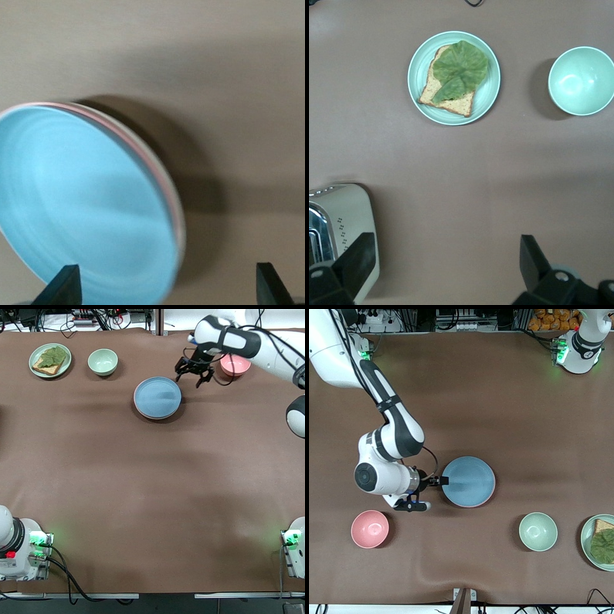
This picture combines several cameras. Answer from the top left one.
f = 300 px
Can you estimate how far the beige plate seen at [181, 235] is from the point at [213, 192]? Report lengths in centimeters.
4.4 centimeters
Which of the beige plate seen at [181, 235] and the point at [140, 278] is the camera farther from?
the point at [140, 278]
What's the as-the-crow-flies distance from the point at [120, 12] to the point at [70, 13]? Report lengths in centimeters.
4.7 centimeters
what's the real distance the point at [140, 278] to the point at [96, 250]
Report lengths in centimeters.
5.2 centimeters
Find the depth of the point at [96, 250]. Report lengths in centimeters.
29.0 centimeters
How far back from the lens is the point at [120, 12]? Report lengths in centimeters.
22.9 centimeters
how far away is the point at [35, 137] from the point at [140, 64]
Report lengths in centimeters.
11.3 centimeters
